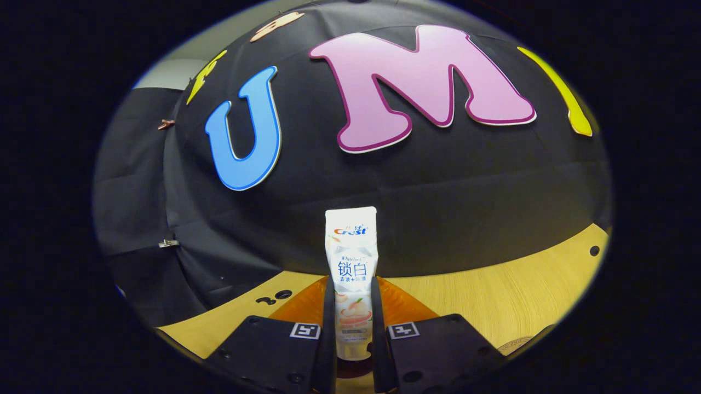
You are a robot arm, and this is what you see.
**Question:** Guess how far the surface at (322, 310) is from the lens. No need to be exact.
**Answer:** 8 cm.

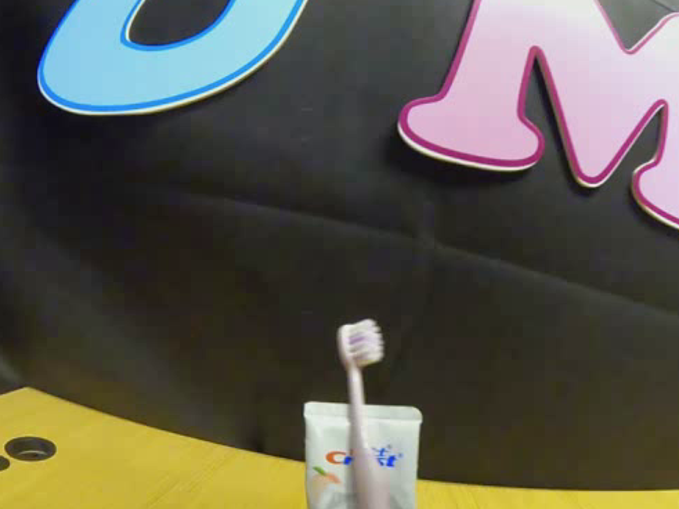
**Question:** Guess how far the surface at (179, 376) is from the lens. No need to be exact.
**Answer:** 38 cm.

